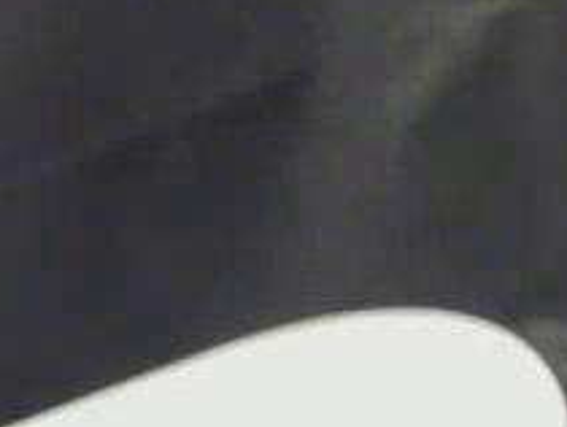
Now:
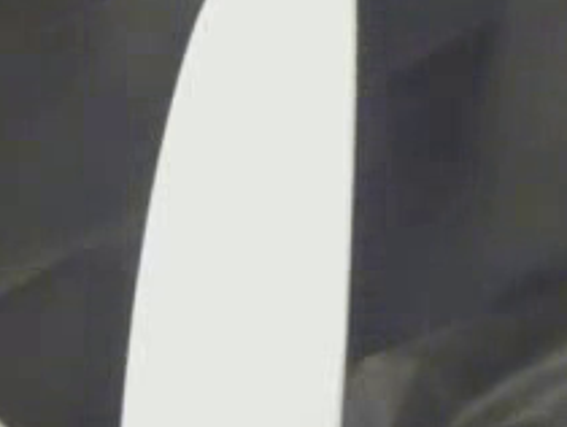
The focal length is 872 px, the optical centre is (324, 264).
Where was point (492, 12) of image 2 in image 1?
[288, 52]
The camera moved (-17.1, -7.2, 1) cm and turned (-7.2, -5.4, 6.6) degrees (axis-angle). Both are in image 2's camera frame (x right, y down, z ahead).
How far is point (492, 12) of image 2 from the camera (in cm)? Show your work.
Same point in image 1: (288, 52)
Lens distortion: too large to triangulate
Estimated depth ≈ 89.2 cm
